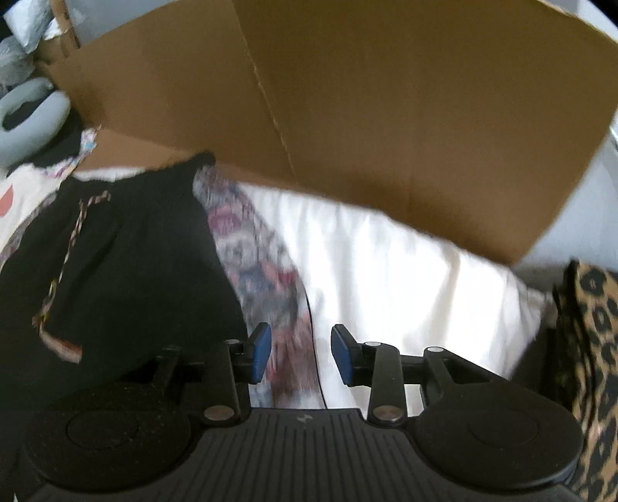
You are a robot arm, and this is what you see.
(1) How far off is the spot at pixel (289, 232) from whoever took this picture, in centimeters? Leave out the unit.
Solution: 24.0
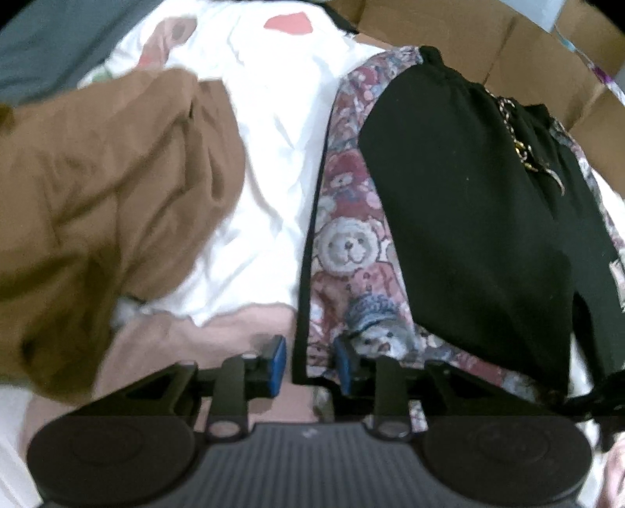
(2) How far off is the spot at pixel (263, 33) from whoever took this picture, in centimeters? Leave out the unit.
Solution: 25.8
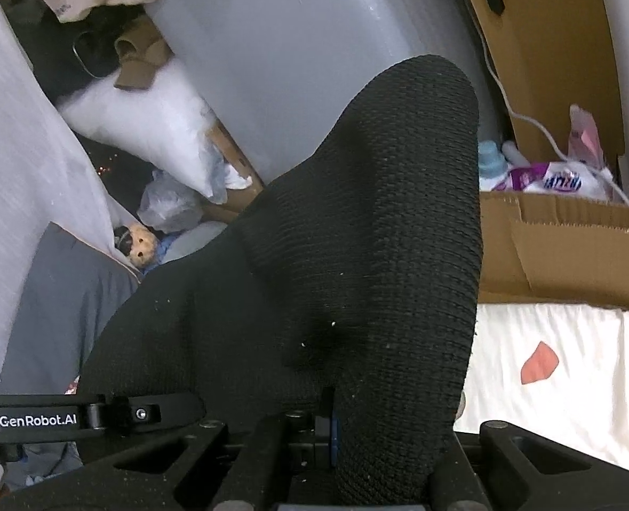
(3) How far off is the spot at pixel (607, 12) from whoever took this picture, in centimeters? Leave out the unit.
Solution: 41.7
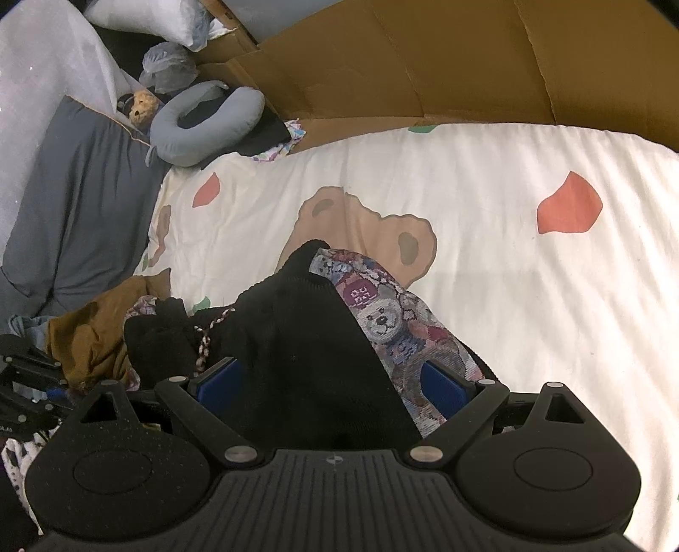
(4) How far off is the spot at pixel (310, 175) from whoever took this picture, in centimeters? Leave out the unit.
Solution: 43.8
